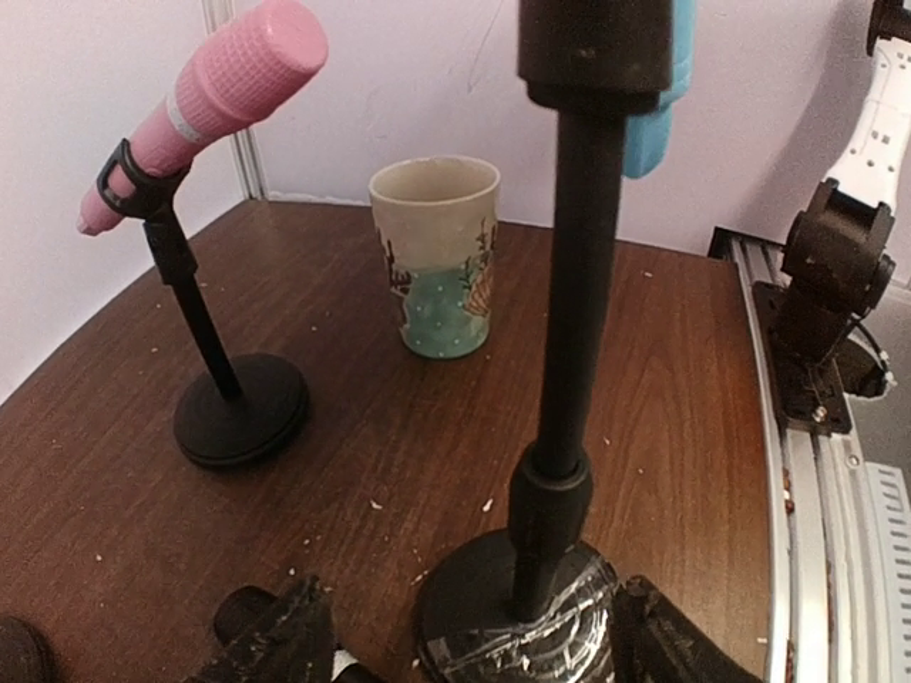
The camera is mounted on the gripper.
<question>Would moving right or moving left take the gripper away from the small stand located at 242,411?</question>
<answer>right</answer>
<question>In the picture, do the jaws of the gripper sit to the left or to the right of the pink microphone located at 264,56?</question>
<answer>right</answer>
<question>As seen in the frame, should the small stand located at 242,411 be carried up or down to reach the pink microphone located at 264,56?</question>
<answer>up</answer>
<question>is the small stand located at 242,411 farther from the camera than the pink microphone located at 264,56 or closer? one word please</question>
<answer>farther</answer>
